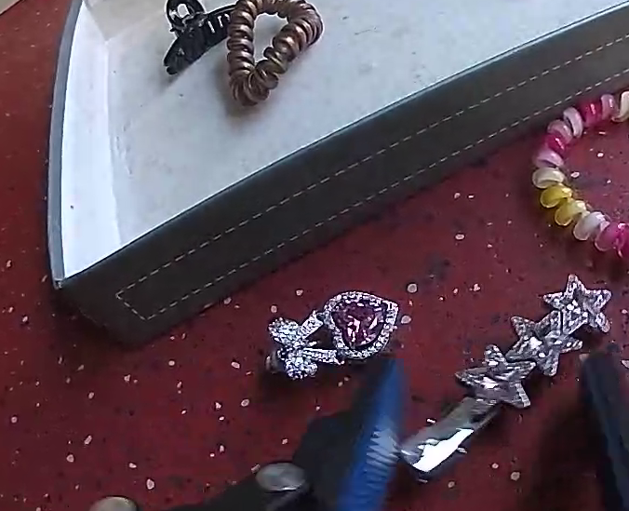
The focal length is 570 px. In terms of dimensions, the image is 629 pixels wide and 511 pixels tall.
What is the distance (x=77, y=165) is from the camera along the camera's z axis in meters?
0.193

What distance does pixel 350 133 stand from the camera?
5.35 inches

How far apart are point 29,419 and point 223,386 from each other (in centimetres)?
7.9

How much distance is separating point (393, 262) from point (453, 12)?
0.111 metres

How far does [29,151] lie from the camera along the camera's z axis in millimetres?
264

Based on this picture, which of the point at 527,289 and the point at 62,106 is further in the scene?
the point at 62,106

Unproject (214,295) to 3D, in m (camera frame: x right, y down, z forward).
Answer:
(-0.029, 0.011, 0.163)

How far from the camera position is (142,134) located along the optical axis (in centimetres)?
22.5

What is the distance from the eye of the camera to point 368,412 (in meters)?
0.101

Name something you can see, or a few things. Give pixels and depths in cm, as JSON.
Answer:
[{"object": "star clip", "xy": [533, 346], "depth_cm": 12.2}, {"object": "heart brooch", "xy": [337, 329], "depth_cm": 14.0}]

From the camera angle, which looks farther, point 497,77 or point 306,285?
point 306,285

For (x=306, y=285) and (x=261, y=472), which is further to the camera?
(x=306, y=285)

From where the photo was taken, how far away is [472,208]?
15.5 centimetres

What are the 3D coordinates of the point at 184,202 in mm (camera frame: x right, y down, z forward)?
(-45, -17, 193)

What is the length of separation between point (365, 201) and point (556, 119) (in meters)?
0.064

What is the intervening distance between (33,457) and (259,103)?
0.479 ft

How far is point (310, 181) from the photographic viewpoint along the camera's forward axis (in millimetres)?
144

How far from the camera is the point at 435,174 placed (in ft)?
0.523
